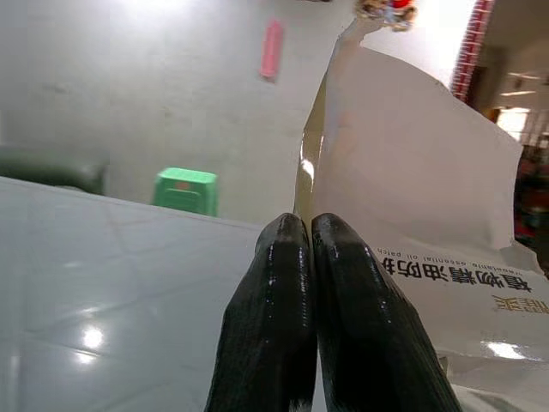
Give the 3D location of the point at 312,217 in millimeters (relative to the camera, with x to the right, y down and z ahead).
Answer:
(11, 3, 95)

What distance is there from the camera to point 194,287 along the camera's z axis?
41.7cm

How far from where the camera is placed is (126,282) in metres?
0.402

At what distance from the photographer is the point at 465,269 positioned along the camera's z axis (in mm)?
140

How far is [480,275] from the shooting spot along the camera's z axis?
14.0cm

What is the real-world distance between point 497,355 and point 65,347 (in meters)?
0.308

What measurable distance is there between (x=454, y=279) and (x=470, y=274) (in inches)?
0.41

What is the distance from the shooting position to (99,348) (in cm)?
29.3

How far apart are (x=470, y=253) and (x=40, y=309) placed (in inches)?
14.32

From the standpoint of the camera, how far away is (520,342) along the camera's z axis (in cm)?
11.9

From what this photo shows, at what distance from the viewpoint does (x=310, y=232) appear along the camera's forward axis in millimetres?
99

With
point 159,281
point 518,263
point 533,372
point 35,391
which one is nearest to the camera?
point 533,372

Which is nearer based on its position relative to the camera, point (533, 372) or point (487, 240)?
point (533, 372)

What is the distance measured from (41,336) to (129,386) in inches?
3.94

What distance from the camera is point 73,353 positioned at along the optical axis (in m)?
0.283

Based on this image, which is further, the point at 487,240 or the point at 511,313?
the point at 487,240

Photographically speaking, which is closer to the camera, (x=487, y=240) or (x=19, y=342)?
(x=487, y=240)

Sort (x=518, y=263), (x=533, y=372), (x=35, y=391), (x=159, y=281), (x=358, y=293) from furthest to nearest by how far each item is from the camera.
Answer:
(x=159, y=281)
(x=35, y=391)
(x=518, y=263)
(x=533, y=372)
(x=358, y=293)

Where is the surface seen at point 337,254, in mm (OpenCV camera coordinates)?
(13, 10, 73)

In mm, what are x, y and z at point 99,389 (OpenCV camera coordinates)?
(-127, 134, 253)

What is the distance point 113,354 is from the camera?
11.33 inches

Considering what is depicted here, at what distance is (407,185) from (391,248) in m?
0.033
